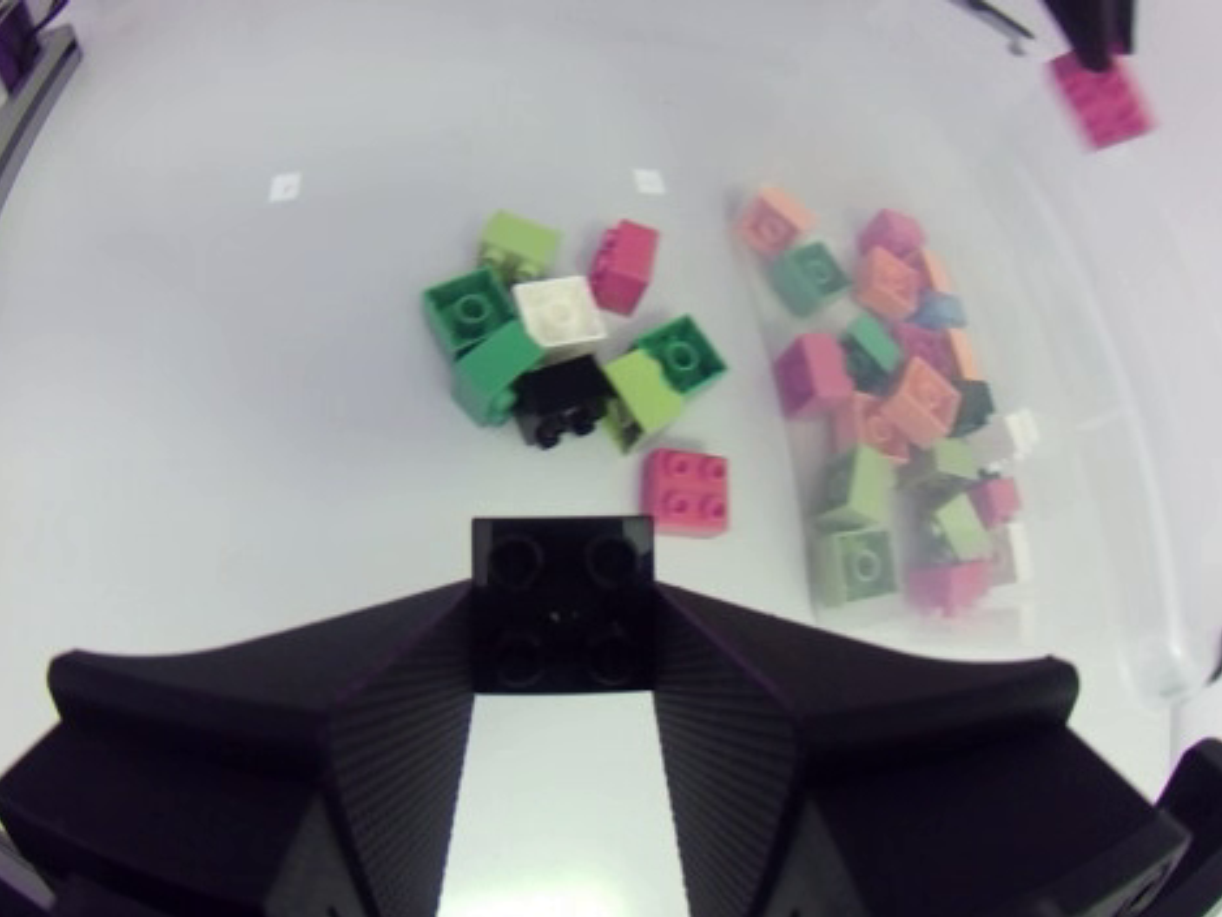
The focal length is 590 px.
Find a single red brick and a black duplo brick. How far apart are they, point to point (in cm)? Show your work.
Single red brick: at (689, 488), depth ≈ 23.1 cm
Black duplo brick: at (564, 597), depth ≈ 9.6 cm
Gap across the image ≈ 4.8 cm
Depth gap = 23.1 − 9.6 = 13.5 cm
Distance = √(gap across the image² + depth gap²) = √(4.8² + 13.5²) = 14.3 cm
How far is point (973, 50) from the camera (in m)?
0.195
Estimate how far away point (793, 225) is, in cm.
24.2
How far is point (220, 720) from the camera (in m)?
0.039
